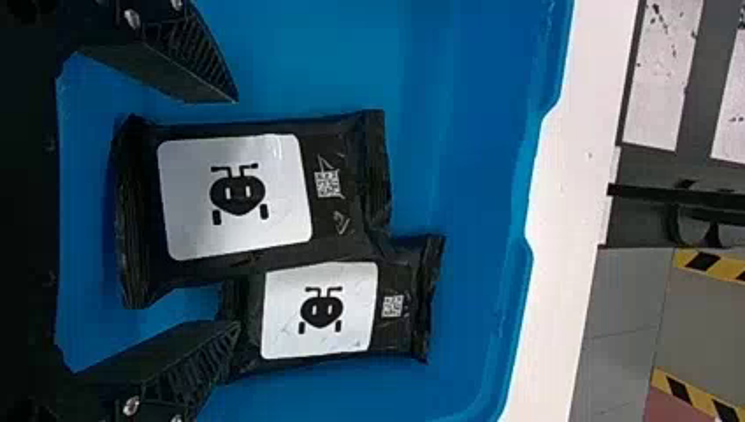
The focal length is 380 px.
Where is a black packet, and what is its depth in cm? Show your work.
Position in the image: (273, 203)
Opposite edges: (116, 214), (389, 194)
Span in pixels = √((389 - 116)² + (214 - 194)²) = 274 px
True span ≈ 13.9 cm
Distance from the camera = focal length × true span / span in pixels = 380 × 13.9 / 274 = 19.3 cm
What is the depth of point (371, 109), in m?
0.224
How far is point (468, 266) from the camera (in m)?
0.249
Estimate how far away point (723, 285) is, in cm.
167.8
